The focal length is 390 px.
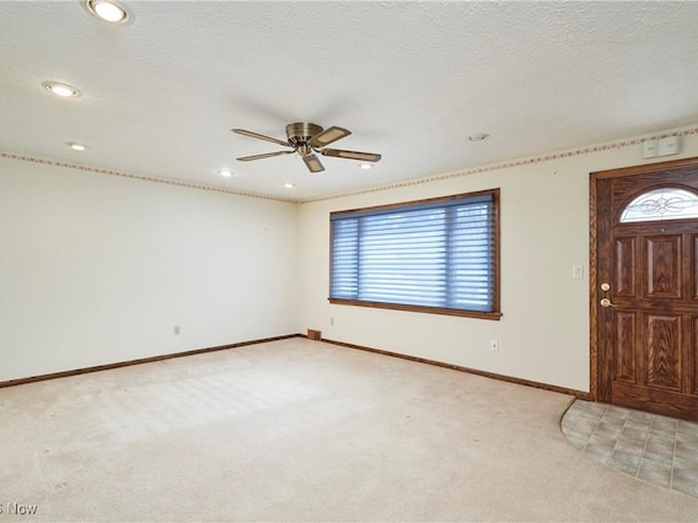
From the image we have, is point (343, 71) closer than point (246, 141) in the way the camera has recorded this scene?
Yes

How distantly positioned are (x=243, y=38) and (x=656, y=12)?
190 centimetres

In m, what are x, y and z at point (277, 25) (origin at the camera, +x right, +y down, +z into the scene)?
(-0.33, -1.10, 1.85)

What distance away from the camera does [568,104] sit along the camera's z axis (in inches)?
106

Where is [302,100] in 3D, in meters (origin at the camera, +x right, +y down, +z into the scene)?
(-0.31, -1.08, 2.66)

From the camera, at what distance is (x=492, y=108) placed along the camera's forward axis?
2.78 metres

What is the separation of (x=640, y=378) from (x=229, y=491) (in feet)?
11.1

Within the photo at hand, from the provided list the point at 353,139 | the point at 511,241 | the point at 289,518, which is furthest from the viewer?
the point at 511,241

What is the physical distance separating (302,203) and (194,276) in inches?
85.8

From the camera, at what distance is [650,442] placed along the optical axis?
2.72 meters

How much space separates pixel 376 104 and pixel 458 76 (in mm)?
625

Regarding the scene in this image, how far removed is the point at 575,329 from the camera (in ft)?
12.1

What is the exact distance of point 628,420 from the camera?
10.2 feet

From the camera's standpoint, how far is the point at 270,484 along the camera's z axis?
89.0 inches

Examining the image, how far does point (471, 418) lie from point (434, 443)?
0.61 m

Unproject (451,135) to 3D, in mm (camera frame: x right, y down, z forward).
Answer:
(885, -1081, 3364)

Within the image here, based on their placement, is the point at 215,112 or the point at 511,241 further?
the point at 511,241

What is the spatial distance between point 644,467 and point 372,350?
3.50m

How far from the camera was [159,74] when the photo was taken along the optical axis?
234 centimetres

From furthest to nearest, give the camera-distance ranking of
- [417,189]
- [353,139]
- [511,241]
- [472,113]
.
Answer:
[417,189]
[511,241]
[353,139]
[472,113]

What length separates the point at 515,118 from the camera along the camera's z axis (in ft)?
9.68

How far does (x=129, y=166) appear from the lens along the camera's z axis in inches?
180

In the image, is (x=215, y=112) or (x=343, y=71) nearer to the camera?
(x=343, y=71)
